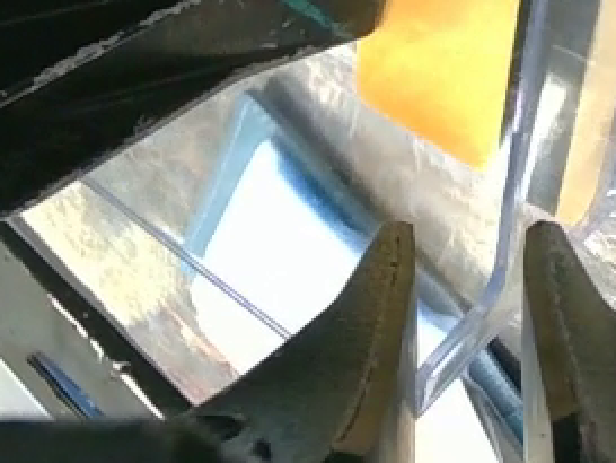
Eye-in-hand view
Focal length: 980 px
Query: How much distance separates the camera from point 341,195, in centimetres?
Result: 23.8 cm.
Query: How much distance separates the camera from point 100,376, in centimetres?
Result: 46.3 cm.
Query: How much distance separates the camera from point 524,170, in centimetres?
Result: 18.1 cm.
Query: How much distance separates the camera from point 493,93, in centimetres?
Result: 16.4 cm.
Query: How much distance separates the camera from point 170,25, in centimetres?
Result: 15.4 cm.
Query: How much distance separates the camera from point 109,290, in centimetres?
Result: 40.7 cm.
